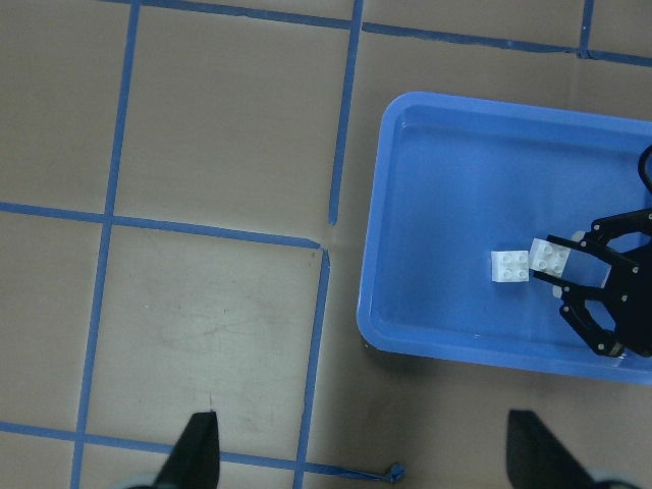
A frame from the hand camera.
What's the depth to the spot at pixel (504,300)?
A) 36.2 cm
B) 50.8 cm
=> B
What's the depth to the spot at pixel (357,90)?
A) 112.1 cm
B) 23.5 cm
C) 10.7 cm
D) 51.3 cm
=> D
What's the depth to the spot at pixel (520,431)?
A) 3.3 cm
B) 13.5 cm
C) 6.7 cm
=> B
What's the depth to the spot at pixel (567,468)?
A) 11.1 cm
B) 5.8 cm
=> A
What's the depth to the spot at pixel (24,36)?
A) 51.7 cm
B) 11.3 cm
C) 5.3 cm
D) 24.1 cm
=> A
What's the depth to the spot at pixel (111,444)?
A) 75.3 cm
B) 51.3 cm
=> B
